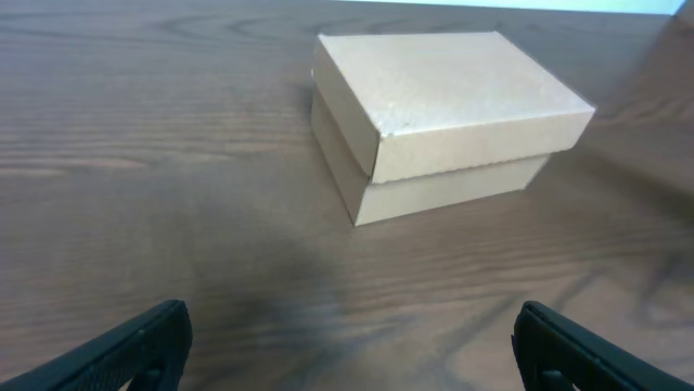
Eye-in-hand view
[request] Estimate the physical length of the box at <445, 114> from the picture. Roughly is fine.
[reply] 24 cm
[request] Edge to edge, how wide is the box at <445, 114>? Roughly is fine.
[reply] 16 cm
